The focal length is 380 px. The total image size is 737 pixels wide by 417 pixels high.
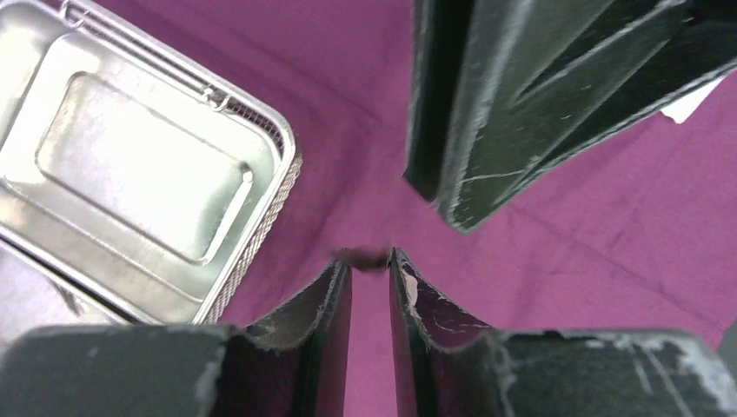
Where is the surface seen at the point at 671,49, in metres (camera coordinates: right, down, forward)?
(0.069, -0.037, 0.086)

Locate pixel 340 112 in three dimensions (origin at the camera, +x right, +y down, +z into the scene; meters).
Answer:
(-0.026, -0.075, 0.291)

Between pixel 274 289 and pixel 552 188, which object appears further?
pixel 274 289

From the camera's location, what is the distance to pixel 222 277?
24.0 cm

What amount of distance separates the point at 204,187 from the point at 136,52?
10.3cm

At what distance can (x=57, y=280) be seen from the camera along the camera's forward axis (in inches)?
10.39

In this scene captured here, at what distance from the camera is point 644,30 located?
0.084 meters

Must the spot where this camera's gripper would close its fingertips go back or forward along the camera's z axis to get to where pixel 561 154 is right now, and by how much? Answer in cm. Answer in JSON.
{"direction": "back", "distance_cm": 5.5}

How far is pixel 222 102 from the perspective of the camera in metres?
0.237

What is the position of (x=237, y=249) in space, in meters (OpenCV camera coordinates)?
(-0.086, 0.025, 0.237)

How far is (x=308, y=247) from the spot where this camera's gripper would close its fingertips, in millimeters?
158

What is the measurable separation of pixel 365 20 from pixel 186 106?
0.511ft

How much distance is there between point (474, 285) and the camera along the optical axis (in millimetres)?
290

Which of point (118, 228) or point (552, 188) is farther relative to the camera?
point (118, 228)

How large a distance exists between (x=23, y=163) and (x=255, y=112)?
9.07 inches

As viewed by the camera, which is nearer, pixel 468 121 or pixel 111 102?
pixel 468 121

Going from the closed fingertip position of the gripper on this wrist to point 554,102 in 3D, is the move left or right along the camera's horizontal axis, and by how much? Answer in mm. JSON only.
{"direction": "right", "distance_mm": 44}

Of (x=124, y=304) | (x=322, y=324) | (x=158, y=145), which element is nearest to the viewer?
(x=322, y=324)

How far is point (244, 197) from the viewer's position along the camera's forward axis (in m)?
0.296

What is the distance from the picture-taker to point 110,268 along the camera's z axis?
299mm

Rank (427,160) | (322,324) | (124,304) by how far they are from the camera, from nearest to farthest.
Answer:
(322,324) → (427,160) → (124,304)

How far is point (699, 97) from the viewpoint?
0.268m

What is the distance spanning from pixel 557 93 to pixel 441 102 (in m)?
0.027

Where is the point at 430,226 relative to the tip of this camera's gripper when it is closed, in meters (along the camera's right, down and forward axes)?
(0.045, -0.006, 0.141)

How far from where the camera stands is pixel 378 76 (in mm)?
288

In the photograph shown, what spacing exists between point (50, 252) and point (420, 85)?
0.343 meters

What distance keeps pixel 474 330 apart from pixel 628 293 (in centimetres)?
27.0
